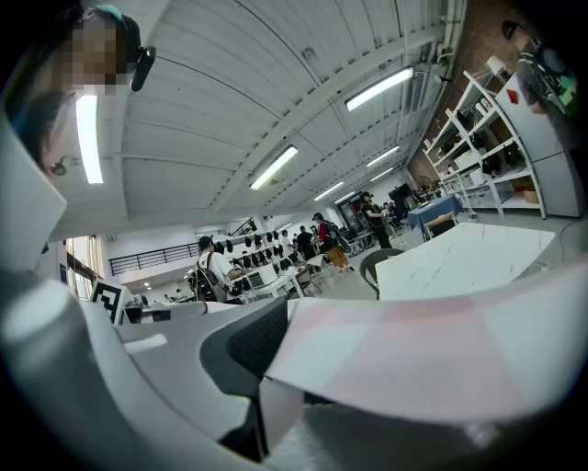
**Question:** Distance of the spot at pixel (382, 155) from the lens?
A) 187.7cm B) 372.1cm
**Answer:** B

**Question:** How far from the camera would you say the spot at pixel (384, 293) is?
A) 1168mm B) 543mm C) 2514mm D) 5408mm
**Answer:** B

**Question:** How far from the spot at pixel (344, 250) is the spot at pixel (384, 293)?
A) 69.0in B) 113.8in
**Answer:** B

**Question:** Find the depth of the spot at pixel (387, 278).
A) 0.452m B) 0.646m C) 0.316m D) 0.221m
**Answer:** B

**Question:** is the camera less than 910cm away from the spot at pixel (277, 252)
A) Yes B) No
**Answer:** A

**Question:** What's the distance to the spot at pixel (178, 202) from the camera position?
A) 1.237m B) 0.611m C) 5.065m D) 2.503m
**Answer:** D

